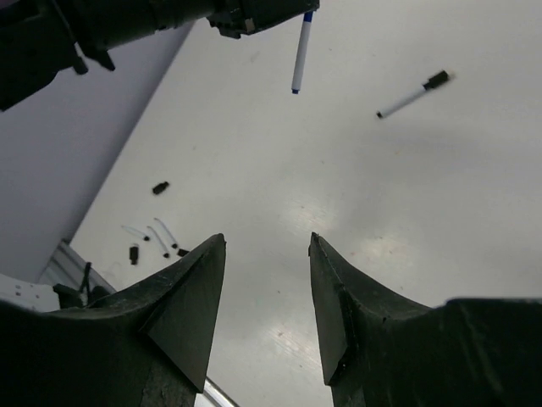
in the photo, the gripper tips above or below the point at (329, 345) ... above
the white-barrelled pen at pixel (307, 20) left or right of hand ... right
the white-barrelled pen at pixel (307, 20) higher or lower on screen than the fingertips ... higher
